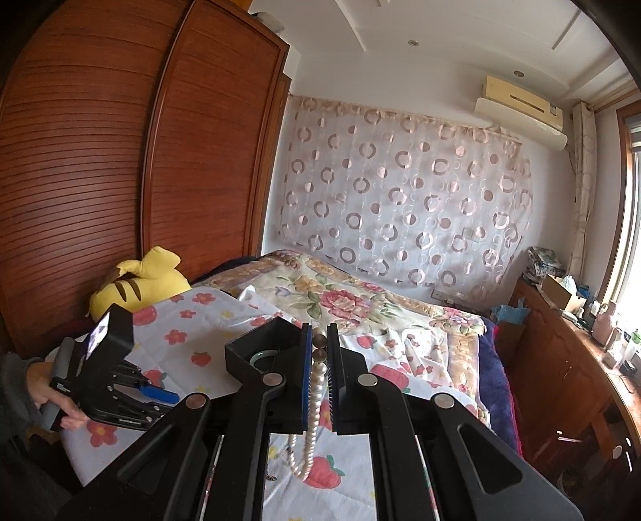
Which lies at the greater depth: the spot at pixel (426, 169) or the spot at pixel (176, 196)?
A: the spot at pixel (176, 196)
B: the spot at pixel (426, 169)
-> B
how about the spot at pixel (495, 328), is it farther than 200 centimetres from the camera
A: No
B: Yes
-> A
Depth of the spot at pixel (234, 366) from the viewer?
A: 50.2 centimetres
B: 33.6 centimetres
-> B
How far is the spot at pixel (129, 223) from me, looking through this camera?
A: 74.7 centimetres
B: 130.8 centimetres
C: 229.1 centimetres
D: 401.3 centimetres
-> A
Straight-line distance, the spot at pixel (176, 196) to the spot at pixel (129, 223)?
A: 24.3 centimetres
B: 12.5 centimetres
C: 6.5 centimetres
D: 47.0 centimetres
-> A
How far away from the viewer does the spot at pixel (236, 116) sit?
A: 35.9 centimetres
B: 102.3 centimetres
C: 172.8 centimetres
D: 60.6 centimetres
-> B
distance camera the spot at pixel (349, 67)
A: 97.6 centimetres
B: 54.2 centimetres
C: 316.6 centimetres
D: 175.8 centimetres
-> D
